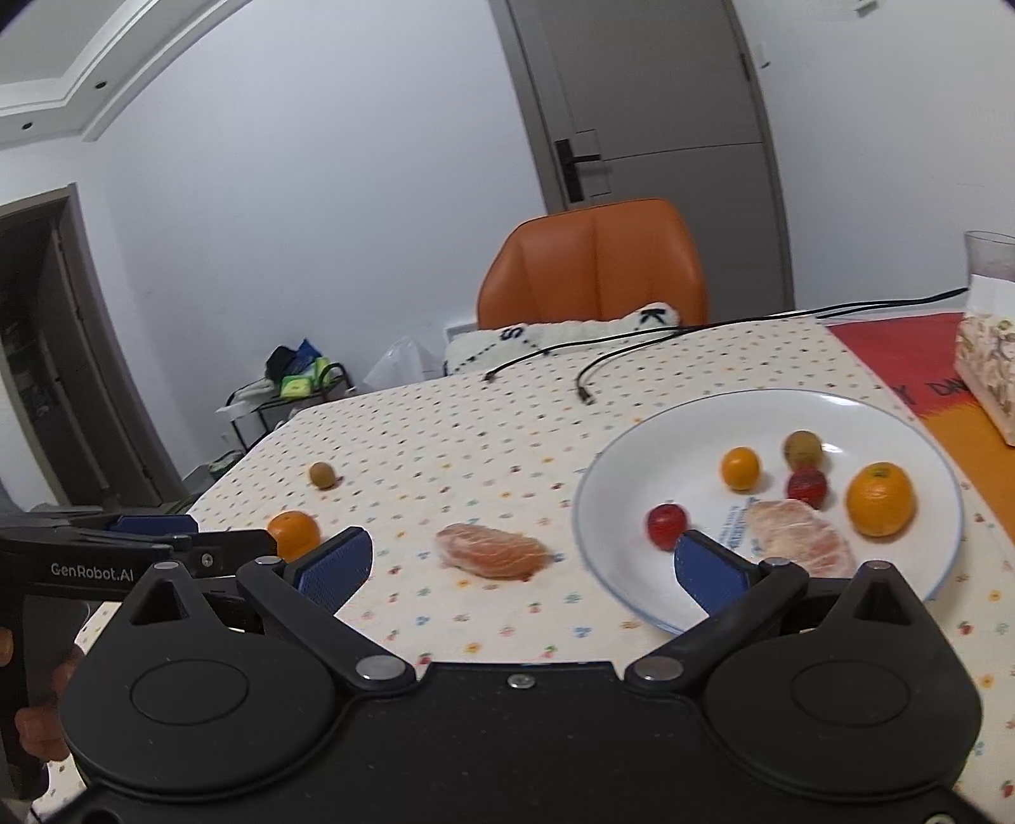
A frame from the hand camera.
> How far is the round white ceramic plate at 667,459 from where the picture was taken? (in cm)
around 28.8 centimetres
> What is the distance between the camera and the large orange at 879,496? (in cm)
around 17.9 centimetres
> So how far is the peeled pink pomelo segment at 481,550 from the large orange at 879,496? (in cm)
around 21.3 centimetres
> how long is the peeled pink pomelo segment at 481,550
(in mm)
around 67 millimetres
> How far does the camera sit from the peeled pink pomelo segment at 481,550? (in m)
around 0.257 metres
